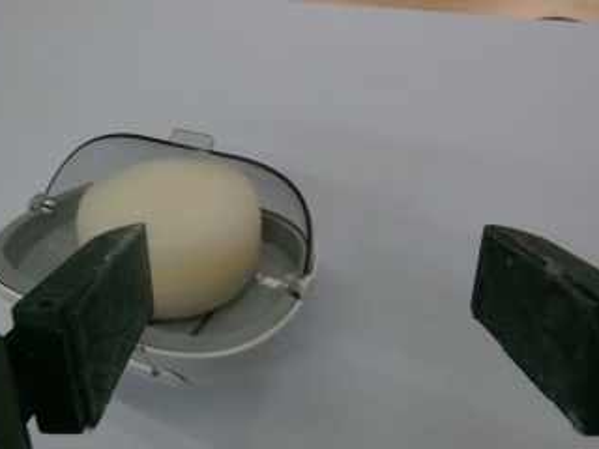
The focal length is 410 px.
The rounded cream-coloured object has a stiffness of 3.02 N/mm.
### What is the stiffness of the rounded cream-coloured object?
3.02 N/mm

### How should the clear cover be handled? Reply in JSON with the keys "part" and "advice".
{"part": "clear cover", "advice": "Move it gently by its small tab and avoid forcing it where it joins the base."}

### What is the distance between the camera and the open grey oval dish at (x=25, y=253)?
0.164 metres

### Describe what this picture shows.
Between two dark gripper fingers, a rounded cream-coloured object sits in an oval grey and white container with a clear smoky cover, on a pale surface.

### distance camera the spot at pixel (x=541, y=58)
0.239 metres

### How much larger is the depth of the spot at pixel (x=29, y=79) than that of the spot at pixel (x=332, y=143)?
0.075 metres

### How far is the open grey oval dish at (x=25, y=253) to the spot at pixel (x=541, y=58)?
0.286 metres

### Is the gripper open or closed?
Open

